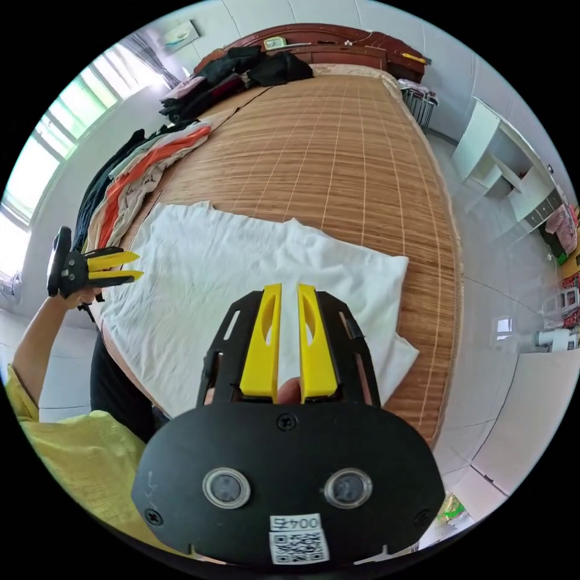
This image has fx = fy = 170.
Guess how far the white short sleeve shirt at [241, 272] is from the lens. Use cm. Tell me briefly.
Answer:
Maybe 27.9cm.
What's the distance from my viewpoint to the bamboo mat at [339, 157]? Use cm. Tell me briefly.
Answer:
33.1cm.
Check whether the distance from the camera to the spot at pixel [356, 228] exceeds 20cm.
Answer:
yes
